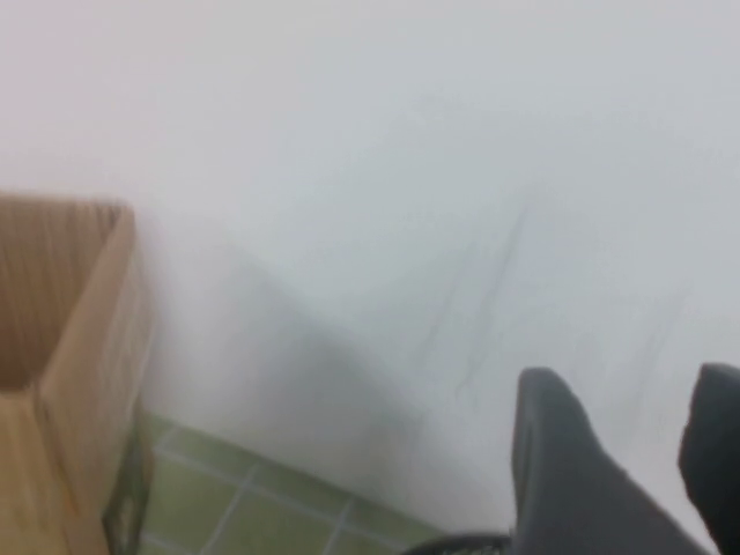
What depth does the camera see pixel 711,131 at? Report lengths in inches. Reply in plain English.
About 11.6 in from the camera.
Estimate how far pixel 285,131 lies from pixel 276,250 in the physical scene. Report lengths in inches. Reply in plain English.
It comes to 2.8 in.
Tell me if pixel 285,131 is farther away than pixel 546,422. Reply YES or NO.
YES
